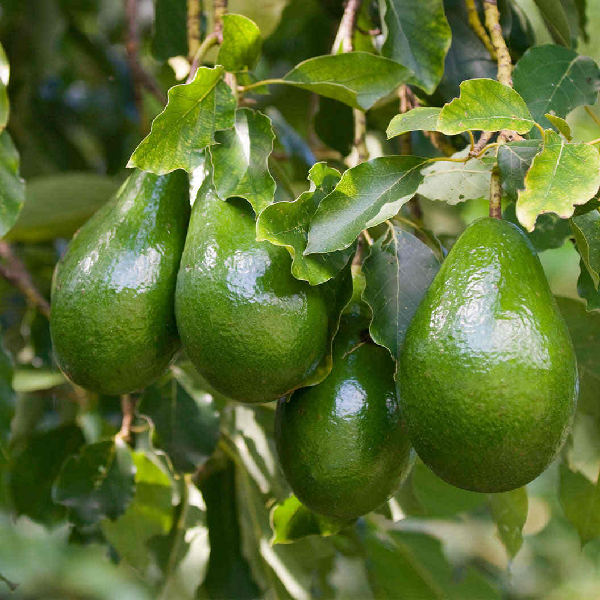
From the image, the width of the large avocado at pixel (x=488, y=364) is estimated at 8.0 centimeters.
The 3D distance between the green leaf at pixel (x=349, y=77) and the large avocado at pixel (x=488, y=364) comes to 19.7 centimeters.
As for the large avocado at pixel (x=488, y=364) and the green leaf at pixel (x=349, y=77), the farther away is the green leaf.
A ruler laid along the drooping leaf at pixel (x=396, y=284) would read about 6.4 centimeters.
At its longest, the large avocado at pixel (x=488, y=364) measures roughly 12.2 centimeters.
